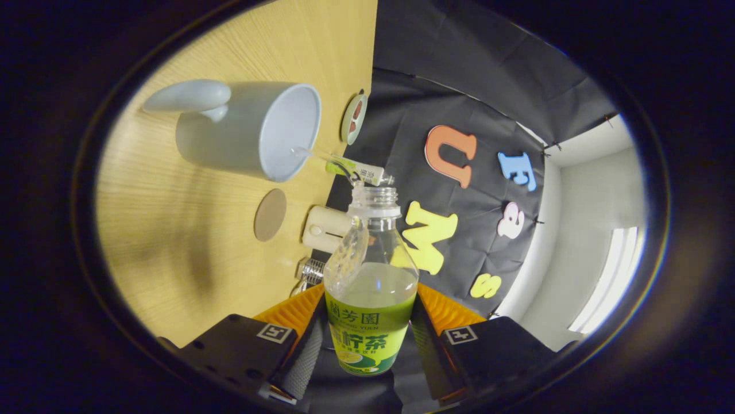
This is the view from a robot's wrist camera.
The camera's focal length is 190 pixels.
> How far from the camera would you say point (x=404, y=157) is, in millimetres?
754 mm
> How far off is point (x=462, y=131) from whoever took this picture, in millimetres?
754 mm
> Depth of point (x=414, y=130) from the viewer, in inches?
28.9 in
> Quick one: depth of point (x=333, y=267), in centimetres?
10.9 cm
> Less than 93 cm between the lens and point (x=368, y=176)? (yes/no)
yes
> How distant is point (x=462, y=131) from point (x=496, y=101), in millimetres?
370 mm
